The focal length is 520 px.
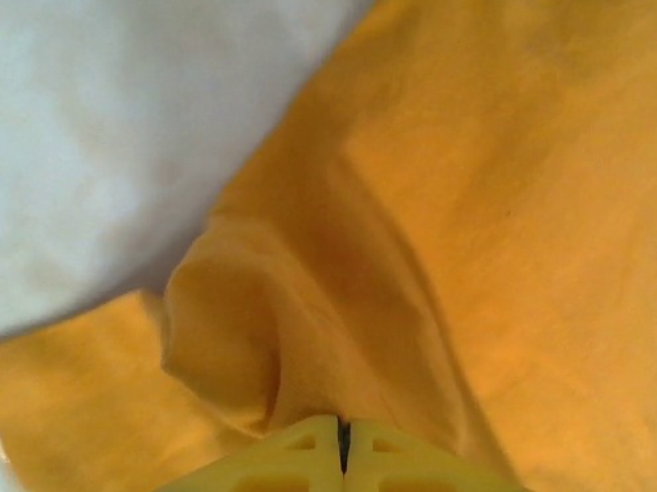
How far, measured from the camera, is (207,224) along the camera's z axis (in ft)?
0.58

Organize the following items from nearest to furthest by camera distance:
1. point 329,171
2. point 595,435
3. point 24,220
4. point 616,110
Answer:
point 24,220 → point 329,171 → point 616,110 → point 595,435

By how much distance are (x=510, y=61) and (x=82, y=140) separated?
0.15 meters

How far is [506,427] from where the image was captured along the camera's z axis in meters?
0.22

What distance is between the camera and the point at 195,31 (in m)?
0.17

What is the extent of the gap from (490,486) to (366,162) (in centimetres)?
13.6

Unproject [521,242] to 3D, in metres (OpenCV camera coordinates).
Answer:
(0.078, -0.001, 0.209)

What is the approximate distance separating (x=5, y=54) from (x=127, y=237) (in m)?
0.06

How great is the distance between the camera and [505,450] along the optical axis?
0.22m

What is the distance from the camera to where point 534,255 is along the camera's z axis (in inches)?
8.31

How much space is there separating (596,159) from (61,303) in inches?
8.07

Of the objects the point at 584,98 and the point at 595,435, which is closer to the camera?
the point at 584,98

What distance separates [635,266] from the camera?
0.22 metres

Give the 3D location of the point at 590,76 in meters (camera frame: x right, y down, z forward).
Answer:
(0.102, -0.067, 0.201)

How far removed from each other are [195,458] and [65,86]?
0.13 m

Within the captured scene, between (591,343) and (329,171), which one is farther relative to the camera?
(591,343)

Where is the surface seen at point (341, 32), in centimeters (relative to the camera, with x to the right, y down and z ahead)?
(0.4, -7.4, 18.1)

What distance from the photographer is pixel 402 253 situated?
7.81 inches

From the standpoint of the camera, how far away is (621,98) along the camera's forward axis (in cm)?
20.5

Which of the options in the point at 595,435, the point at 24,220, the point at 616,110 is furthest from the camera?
the point at 595,435

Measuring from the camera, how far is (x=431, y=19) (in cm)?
18.7

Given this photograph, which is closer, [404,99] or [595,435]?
[404,99]

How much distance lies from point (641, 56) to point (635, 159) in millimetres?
40
